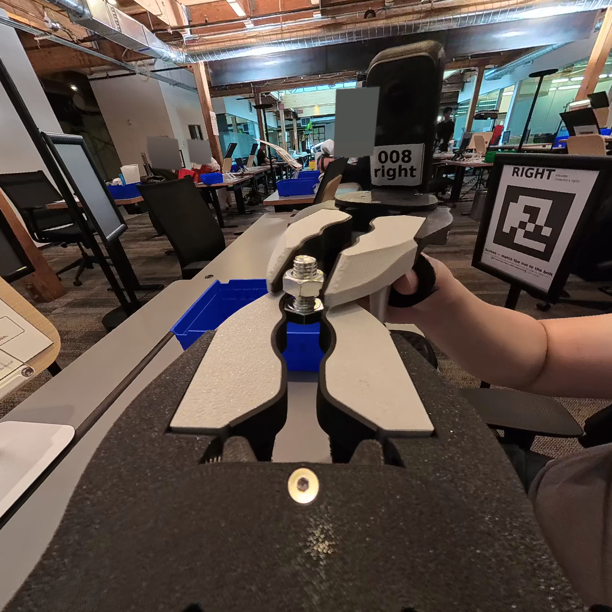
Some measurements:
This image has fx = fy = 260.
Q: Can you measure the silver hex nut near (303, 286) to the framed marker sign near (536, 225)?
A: Approximately 74.8 centimetres.
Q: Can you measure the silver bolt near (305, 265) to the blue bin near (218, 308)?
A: Approximately 57.2 centimetres.
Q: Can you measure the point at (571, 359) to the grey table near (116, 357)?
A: Approximately 76.4 centimetres.
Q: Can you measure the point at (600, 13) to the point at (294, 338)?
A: Approximately 757.1 centimetres.
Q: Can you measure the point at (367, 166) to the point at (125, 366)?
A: Approximately 177.5 centimetres.
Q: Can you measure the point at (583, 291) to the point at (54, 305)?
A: Approximately 440.8 centimetres.
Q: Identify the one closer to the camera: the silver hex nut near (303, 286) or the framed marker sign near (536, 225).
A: The silver hex nut.
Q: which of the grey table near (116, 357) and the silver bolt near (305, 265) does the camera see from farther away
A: The grey table.
